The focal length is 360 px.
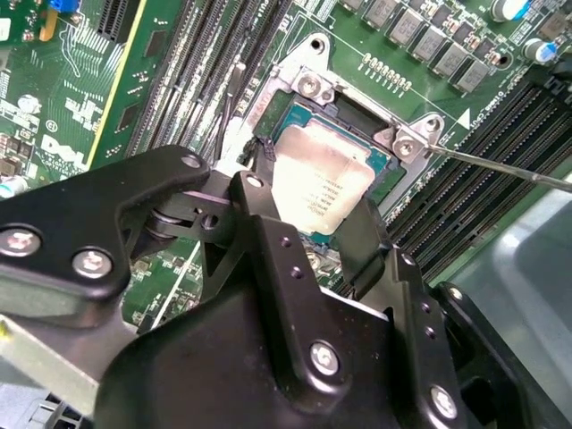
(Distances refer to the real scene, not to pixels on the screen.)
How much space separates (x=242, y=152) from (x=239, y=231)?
0.208 feet

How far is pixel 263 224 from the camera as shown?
9.1 cm

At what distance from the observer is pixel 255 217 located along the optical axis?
94 millimetres

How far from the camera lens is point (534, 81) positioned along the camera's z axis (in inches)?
5.07

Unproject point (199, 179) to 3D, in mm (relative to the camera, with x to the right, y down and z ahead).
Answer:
(-26, -10, 107)

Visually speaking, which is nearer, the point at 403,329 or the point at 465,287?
the point at 403,329

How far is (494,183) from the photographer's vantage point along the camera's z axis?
154mm

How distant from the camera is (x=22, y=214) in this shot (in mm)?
66

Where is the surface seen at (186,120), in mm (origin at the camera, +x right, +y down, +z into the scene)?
(-41, -38, 148)

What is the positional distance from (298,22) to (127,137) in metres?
0.081

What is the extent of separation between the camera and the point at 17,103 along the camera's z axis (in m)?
0.152

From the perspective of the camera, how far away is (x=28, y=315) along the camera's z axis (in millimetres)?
60

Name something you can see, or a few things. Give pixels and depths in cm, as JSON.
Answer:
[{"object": "cpu", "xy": [322, 179], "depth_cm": 15.2}]

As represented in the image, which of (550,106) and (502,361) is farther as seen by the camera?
(550,106)

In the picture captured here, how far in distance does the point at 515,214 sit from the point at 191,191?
14.5 centimetres

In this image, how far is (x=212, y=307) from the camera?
0.072m

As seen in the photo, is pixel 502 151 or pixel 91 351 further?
pixel 502 151

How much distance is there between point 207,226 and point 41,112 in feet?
0.342
